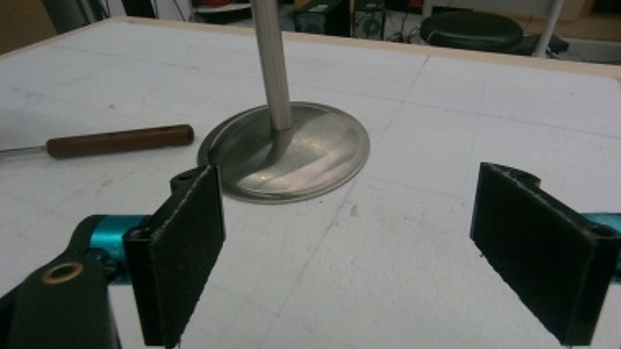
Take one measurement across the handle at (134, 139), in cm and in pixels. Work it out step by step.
Actual size ≈ 12.6 cm
Endpoints: (46, 149), (193, 134)
Apparent size = sqrt((193 - 46)^2 + (149 - 134)^2) = 148 px
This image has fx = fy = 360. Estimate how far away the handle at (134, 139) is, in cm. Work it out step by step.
Distance = focal length * actual size / apparent size = 360 * 12.6 / 148 = 30.6 cm
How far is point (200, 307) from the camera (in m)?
0.195
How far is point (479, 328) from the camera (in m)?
0.176
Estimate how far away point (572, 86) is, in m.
0.366
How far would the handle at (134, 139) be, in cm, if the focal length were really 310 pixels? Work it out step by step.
Distance = focal length * actual size / apparent size = 310 * 12.6 / 148 = 26.4 cm
